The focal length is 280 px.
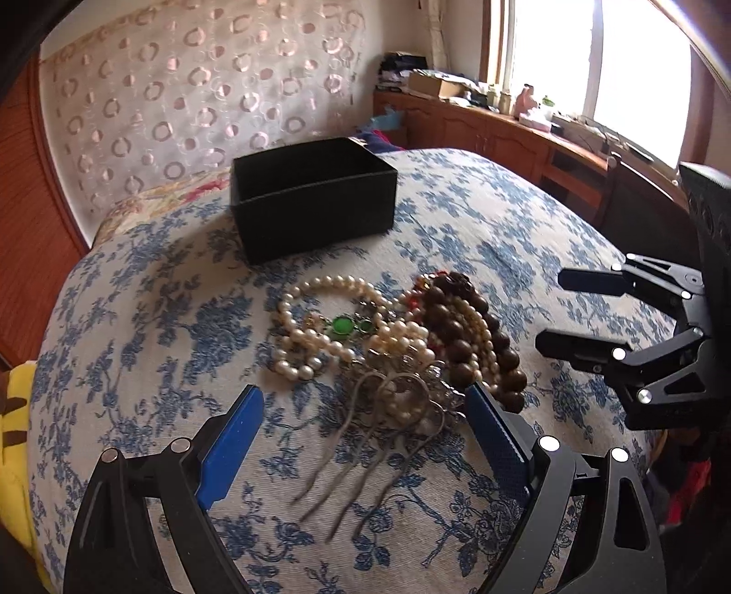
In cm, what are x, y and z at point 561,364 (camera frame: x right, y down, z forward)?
(13.1, 3.5, 15.1)

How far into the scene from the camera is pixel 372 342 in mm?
144

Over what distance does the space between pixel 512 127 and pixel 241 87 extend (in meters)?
1.691

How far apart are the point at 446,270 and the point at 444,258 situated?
0.014 m

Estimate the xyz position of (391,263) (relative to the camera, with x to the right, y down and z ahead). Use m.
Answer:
(0.020, -0.036, 0.212)

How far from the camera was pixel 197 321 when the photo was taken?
0.569 ft

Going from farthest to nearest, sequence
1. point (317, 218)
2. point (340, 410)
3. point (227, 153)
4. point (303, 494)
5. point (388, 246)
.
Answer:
point (227, 153), point (388, 246), point (317, 218), point (340, 410), point (303, 494)

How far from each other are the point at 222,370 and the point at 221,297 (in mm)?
63

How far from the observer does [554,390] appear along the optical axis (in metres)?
0.140

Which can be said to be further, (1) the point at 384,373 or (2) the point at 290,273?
(2) the point at 290,273

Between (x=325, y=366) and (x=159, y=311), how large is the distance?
146mm

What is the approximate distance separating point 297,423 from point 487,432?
0.299ft

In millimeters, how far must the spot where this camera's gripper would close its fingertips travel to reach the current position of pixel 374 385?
12

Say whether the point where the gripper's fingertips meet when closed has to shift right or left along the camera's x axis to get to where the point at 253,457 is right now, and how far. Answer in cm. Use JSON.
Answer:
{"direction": "left", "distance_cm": 5.5}

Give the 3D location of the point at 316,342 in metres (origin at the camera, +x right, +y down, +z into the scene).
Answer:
(-0.027, 0.018, 0.155)

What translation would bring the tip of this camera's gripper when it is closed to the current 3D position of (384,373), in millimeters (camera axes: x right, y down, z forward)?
(10, -4, 8)

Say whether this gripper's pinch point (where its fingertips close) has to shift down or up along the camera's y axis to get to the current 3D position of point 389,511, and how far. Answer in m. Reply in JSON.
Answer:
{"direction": "down", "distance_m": 0.056}

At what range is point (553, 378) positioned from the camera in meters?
0.145

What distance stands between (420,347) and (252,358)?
96mm

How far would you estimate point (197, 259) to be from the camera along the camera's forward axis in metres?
0.220

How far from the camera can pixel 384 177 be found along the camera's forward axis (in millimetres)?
197

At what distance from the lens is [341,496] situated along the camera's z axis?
0.356ft

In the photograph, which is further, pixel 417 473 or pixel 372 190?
pixel 372 190

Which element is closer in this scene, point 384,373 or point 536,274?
point 384,373

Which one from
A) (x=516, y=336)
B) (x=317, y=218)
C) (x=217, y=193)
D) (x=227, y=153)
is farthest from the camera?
(x=227, y=153)

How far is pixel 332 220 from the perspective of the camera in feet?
0.684

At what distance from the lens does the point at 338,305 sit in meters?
0.184
